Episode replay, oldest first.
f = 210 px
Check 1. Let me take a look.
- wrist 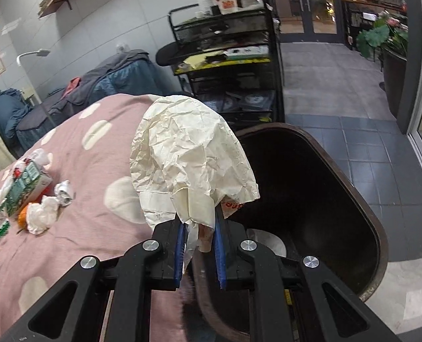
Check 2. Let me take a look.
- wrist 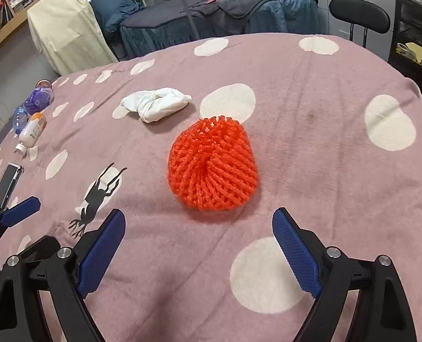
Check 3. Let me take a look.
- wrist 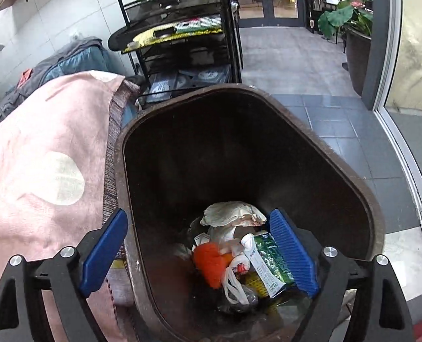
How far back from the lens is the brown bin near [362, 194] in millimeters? 144
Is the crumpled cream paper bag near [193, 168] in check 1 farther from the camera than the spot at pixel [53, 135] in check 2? no
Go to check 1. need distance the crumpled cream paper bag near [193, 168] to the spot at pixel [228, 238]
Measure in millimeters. 41
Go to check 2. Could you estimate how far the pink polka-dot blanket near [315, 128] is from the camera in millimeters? 186
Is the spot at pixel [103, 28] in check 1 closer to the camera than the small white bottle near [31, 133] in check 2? no
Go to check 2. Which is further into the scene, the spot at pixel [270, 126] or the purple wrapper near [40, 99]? purple wrapper near [40, 99]
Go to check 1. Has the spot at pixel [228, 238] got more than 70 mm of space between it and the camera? yes
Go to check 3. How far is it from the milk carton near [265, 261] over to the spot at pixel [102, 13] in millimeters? 1464
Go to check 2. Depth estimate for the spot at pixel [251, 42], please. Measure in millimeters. 303
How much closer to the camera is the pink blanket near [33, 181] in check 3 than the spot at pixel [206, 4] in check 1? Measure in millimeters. 461
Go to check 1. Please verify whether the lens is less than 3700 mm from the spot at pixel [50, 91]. yes
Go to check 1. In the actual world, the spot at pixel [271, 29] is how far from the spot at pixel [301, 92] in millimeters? 1557
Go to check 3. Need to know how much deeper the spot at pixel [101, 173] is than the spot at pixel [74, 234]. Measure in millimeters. 88
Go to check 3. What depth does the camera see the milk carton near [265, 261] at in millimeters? 314
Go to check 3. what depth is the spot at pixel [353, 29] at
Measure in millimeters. 1067
